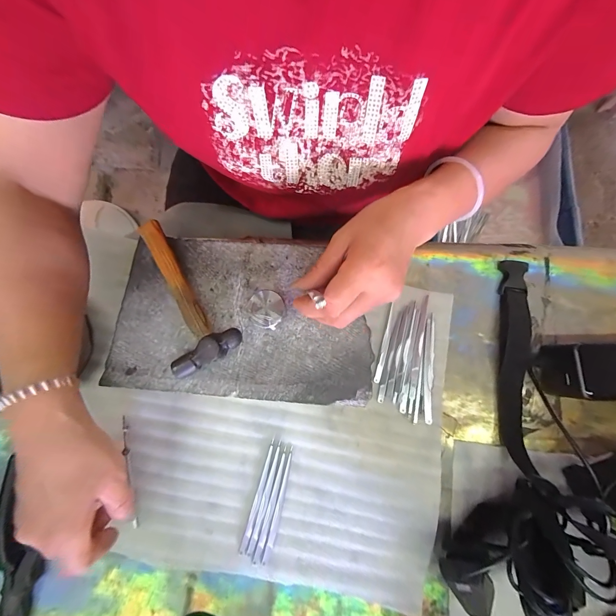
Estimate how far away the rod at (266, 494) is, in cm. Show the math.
Edge pixels: (276, 441), (247, 555)
Physical size across the line of sight ≈ 11.8 cm
Apparent size = √((276 - 247)² + (555 - 441)²) = 118 px
Focal length ≈ 290 px
Depth = focal length × physical size / apparent size = 290 × 11.8 / 118 = 29.0 cm
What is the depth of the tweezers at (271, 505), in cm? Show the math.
Edge pixels: (290, 446), (257, 564)
Physical size across the line of sight ≈ 12.3 cm
Apparent size = √((290 - 257)² + (564 - 446)²) = 123 px
Depth = focal length × physical size / apparent size = 290 × 12.3 / 123 = 29.0 cm
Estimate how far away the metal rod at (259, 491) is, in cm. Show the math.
Edge pixels: (273, 439), (242, 555)
Physical size across the line of sight ≈ 12.0 cm
Apparent size = √((273 - 242)² + (555 - 439)²) = 120 px
Depth = focal length × physical size / apparent size = 290 × 12.0 / 120 = 29.0 cm
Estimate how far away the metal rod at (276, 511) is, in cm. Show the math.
Edge pixels: (289, 445), (263, 564)
Physical size across the line of sight ≈ 12.3 cm
Apparent size = √((289 - 263)² + (564 - 445)²) = 122 px
Depth = focal length × physical size / apparent size = 290 × 12.3 / 122 = 29.2 cm
